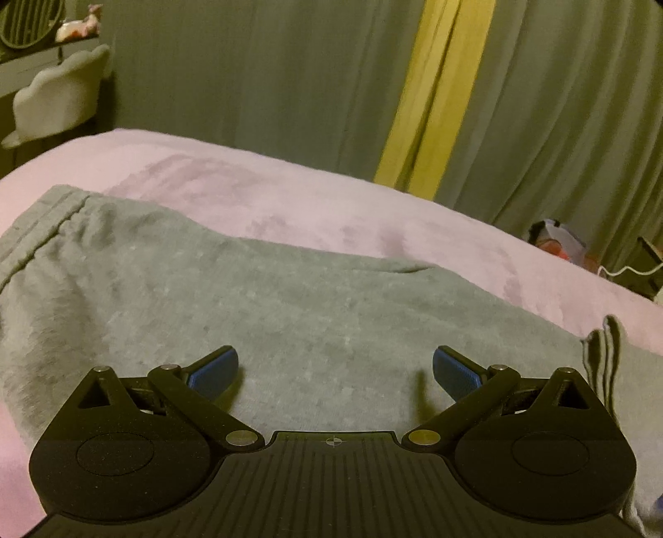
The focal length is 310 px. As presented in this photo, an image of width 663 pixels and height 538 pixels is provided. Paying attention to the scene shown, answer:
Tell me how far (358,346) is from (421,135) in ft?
3.206

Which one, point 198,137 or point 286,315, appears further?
point 198,137

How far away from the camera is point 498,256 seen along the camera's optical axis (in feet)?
1.130

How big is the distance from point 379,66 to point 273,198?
795mm

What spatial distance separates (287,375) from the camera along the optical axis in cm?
15.9

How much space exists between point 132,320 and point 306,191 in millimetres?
251

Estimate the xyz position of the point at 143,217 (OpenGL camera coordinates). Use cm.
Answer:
(-15.3, 4.7, -20.8)

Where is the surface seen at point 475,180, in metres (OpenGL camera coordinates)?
(0.499, 0.346, -1.000)

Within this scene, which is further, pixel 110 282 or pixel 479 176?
pixel 479 176

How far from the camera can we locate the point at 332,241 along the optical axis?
11.30 inches

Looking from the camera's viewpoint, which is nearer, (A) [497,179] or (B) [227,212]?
(B) [227,212]

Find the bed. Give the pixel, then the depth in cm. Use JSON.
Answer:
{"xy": [332, 207], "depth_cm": 33.5}

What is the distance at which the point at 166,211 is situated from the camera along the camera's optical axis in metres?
0.222

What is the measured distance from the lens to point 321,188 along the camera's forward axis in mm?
368

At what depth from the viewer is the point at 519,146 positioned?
894mm

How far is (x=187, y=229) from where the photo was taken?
21.6cm

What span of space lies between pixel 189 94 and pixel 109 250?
108.8 cm

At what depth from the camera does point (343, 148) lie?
1013mm
